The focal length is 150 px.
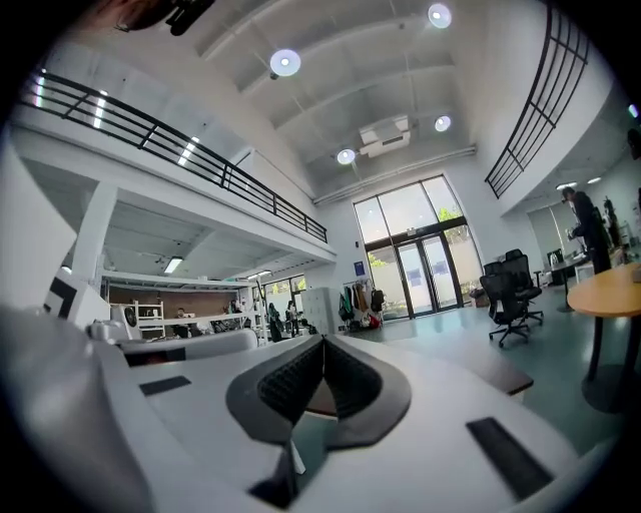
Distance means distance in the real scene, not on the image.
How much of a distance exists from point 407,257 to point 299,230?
3569mm

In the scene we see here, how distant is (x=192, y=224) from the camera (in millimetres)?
2118

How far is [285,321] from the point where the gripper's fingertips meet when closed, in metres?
6.225

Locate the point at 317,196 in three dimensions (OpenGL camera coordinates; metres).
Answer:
(-0.215, 2.518, -5.841)

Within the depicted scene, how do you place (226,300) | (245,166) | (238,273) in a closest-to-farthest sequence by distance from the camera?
(245,166), (238,273), (226,300)

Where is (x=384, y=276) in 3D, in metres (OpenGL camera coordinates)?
(2.056, -0.573, -4.891)

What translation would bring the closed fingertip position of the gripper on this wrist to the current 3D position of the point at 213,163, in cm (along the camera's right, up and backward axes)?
(-199.5, 179.8, -202.8)

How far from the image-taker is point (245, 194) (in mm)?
2956

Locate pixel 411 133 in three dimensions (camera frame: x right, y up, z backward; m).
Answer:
(3.129, 4.474, -4.010)

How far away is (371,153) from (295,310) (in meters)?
6.263

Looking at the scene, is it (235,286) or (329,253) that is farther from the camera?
(329,253)

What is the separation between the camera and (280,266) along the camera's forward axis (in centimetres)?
567.4

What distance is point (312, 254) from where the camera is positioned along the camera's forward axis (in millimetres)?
4089

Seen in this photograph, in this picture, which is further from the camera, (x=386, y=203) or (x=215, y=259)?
(x=386, y=203)

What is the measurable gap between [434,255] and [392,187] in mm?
2897

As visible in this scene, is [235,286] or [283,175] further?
[283,175]

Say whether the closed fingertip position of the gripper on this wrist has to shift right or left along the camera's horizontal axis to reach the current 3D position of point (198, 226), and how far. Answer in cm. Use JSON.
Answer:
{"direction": "left", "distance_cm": 220.7}

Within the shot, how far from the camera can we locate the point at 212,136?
263.4 cm

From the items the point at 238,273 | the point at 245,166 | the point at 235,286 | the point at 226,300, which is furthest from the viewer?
the point at 226,300

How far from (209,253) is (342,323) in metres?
4.512

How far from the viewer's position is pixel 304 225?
4444mm

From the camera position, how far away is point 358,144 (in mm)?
4642

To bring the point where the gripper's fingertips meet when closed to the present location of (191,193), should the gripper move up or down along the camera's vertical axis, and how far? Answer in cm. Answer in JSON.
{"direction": "up", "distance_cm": 92.2}

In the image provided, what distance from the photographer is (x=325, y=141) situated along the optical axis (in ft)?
14.606

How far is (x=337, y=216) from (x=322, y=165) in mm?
2137

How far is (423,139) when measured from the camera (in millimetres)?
4175

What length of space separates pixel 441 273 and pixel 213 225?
19.275 feet
